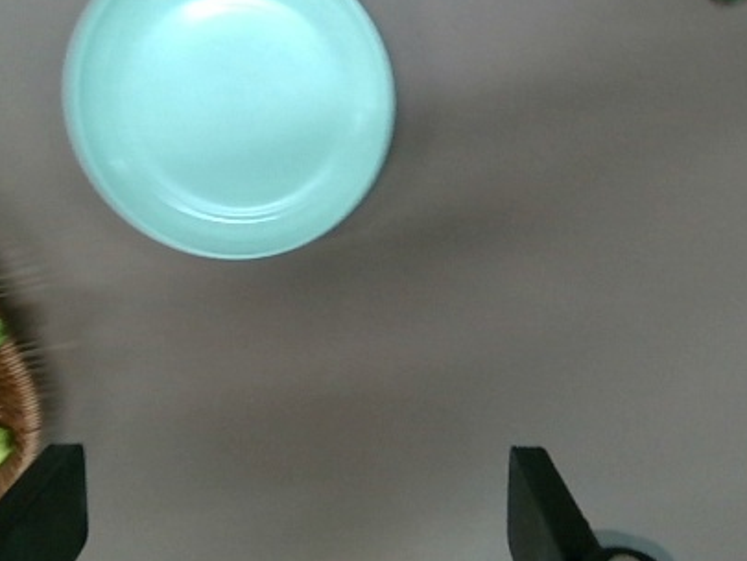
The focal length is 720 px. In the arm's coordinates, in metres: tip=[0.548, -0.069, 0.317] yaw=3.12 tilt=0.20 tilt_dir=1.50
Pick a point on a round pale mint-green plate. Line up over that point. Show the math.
Round pale mint-green plate: pixel (231, 72)
Where the gripper would land: (332, 152)
Gap right in the image ≈ -0.062 m
Gap up in the image ≈ 0.052 m
Image right, in the arm's axes = (cos(yaw), sin(yaw)) = (cos(3.12), sin(3.12)) = (-1.000, 0.022)
Image up, in the arm's axes = (-sin(yaw), cos(yaw)) = (-0.022, -1.000)
Move = gap right × image right + gap up × image up = -0.062 × (-1.000, 0.022) + 0.052 × (-0.022, -1.000) = (0.061, -0.053) m
Goal = tip + move = (0.548, -0.069) + (0.061, -0.053) = (0.609, -0.122) m
Length of the move = √(0.061² + (-0.053)²) = 0.081 m
Lined up to begin with (within 0.02 m)? 0.081 ≥ 0.02, so no
